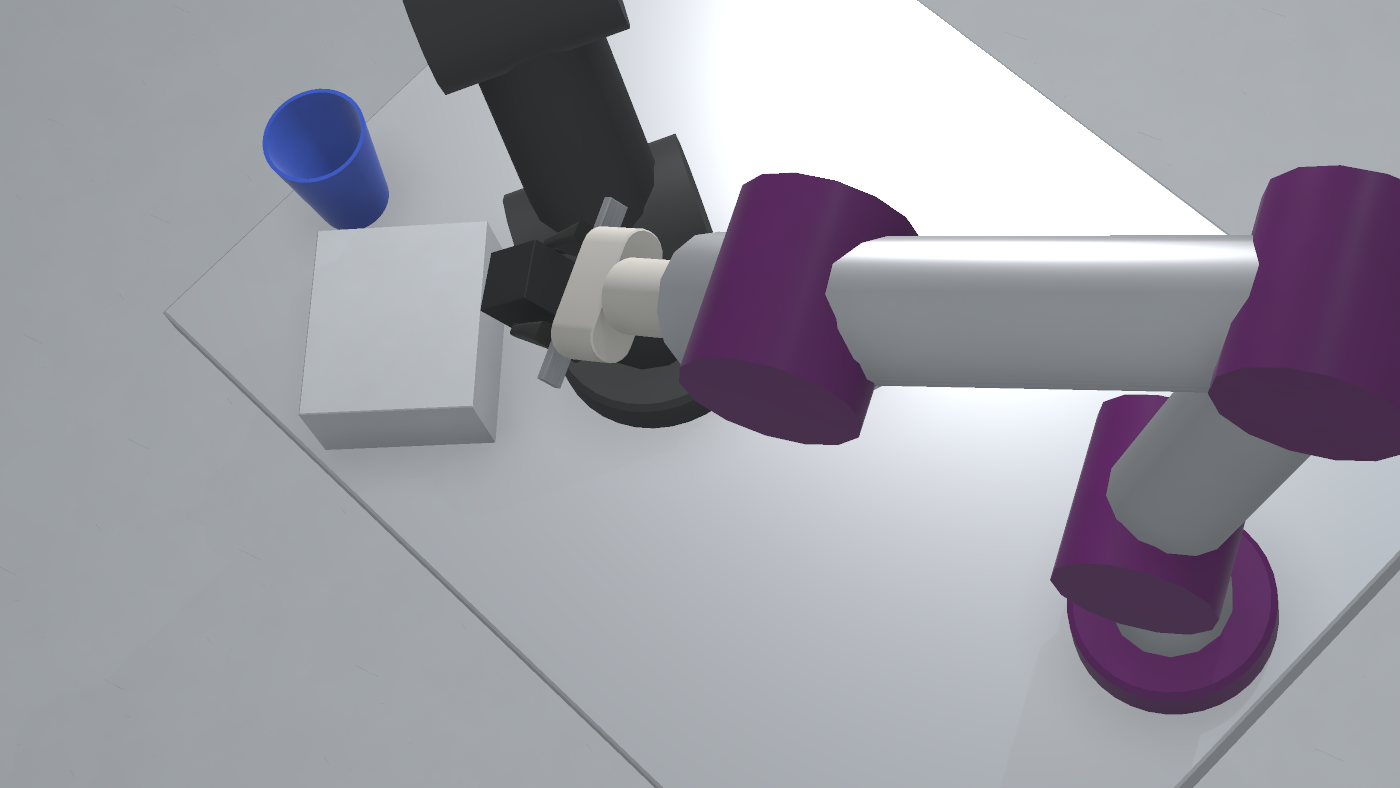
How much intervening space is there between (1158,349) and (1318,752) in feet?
3.747

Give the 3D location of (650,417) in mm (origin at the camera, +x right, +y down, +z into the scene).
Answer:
(-33, 16, 2038)

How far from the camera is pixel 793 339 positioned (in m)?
1.526

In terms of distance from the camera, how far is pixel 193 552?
9.212ft

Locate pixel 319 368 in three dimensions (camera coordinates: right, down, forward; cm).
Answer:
(-25.8, -1.7, 205.9)

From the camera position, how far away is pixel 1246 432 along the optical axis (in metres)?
1.484

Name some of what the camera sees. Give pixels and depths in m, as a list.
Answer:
- cup [327, 157]: 2.171 m

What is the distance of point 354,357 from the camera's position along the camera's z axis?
2057 mm

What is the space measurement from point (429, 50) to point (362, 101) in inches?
47.69

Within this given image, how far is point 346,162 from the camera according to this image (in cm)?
208.3

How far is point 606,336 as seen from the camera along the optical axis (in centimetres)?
168.1

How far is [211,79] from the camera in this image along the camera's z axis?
3024 mm

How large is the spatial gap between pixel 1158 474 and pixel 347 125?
73.9 centimetres

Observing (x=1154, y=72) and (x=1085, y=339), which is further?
(x=1154, y=72)

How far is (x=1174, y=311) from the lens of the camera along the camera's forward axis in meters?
1.457

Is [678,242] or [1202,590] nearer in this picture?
[1202,590]

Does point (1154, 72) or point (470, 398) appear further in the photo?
point (1154, 72)

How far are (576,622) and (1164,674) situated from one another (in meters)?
0.392
